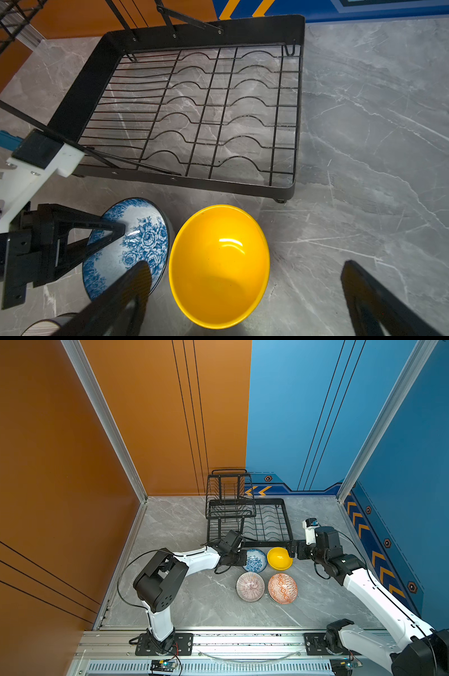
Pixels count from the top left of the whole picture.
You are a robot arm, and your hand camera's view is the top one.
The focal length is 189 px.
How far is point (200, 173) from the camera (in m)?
0.308
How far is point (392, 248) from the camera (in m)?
0.229
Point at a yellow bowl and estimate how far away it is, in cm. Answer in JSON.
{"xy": [219, 264], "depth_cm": 23.9}
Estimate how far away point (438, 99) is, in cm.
29.0
